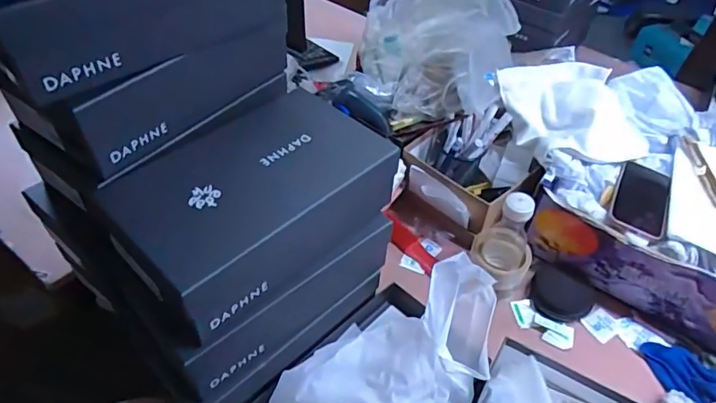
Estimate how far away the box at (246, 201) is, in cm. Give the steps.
Opposite edges: (142, 281), (391, 141)
True span: about 35.2 cm
Span in the image = sqrt((391 - 142)^2 + (281 - 141)^2) = 286 px
Focal length: about 510 px
Depth = focal length * true span / span in the image = 510 * 35.2 / 286 = 62.8 cm
